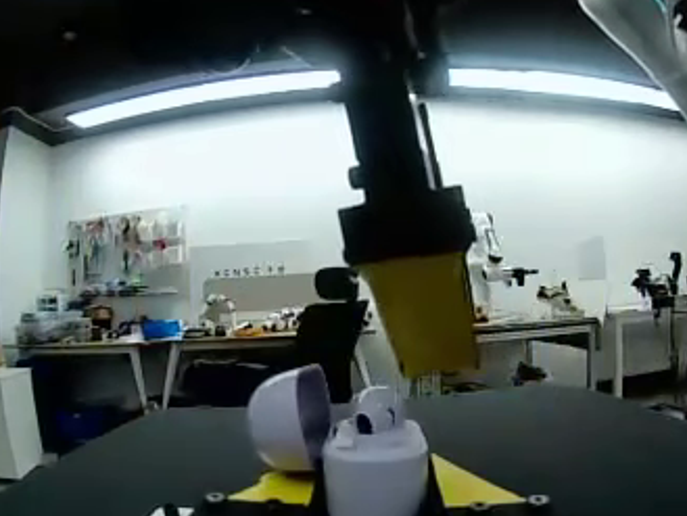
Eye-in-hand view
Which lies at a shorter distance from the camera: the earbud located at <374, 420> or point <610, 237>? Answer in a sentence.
That's the earbud located at <374, 420>.
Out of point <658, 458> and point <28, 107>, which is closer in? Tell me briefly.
Point <658, 458>, it seems.
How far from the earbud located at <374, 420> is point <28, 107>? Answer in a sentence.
I'd say 4.15 m.
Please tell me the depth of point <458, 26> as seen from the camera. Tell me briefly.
About 2.91 m.
